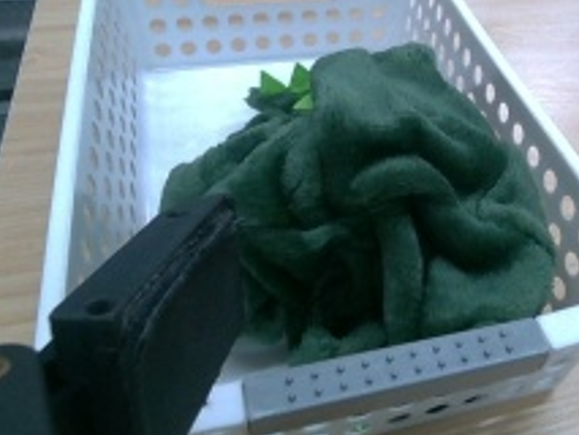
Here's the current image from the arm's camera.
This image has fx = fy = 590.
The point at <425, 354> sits 5.9in from the camera.
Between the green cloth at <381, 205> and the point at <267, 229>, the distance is 1.5in.
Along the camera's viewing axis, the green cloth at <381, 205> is 7.6in out.
